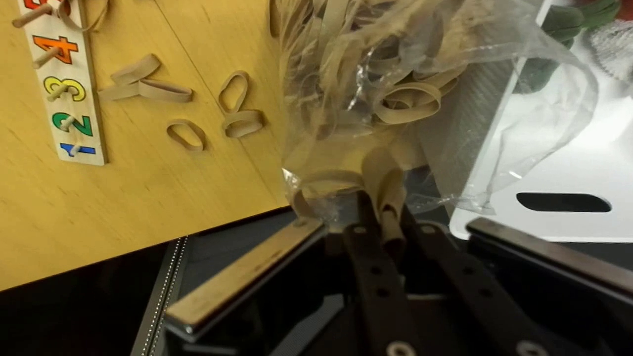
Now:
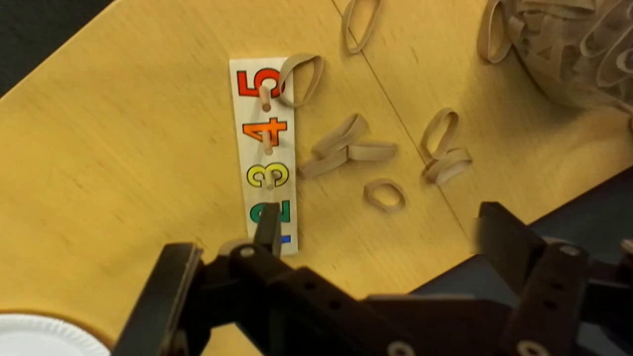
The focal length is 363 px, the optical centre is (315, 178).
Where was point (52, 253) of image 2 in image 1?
out of view
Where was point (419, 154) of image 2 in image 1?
[218, 106]
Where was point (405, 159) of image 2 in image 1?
[205, 108]
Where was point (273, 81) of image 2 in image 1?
[58, 2]
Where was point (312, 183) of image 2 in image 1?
[115, 105]
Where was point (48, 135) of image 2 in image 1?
out of view
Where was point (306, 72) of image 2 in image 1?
[98, 2]
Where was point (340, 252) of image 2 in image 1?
[150, 176]
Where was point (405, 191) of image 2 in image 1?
[208, 136]
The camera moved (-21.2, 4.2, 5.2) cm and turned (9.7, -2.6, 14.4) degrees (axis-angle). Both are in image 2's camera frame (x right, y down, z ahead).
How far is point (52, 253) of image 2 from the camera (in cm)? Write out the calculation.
In image 1: out of view, so can't triangulate
Estimated depth ≈ 37.7 cm
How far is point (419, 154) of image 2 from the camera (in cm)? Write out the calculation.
In image 1: (218, 106)
Lens distortion: small
Corrected for the turn = (218, 106) rotated by (-9.7, 2.6, -14.4) degrees = (230, 192)
Parallax in x = 230 - 419 = -189 px
Pixels from centre = 230 - 315 = -85 px
Depth = (focal length · move right - pixels from centre · move ahead) / parallax = (363 · (-21.2) - (-85) · 5.2) / (-189) = (-7695.6 - (-442)) / (-189) = -7253.6 / (-189) = 38.4 cm
